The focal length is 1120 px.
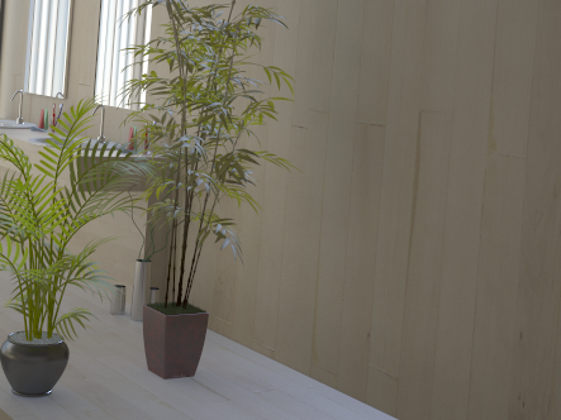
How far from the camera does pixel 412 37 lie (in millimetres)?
4268

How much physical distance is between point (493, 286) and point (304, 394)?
3.31ft

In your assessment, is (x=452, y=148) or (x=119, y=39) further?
(x=119, y=39)

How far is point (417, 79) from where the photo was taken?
425cm

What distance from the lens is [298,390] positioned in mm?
4640

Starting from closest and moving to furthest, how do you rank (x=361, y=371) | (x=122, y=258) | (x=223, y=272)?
1. (x=361, y=371)
2. (x=223, y=272)
3. (x=122, y=258)

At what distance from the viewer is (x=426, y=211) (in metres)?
4.23

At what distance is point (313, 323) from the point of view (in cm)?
482

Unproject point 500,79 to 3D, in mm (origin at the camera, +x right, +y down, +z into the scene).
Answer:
(763, -455, 3904)

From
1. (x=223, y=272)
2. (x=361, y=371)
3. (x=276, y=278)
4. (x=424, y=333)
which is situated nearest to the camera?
(x=424, y=333)

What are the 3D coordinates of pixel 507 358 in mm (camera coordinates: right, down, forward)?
(761, 493, 3924)

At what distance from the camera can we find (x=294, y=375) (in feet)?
15.9

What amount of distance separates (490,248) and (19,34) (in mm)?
4546

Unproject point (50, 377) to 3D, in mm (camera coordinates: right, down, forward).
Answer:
(-850, 613, 4199)

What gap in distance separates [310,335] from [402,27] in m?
1.38

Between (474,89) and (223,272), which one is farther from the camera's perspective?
(223,272)

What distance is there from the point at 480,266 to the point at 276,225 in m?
1.25

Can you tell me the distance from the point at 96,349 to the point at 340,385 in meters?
1.08

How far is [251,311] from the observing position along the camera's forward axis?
5205 mm

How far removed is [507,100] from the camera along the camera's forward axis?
12.7ft

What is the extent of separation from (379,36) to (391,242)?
0.81 metres

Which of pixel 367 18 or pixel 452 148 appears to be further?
pixel 367 18

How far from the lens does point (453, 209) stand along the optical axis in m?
4.11
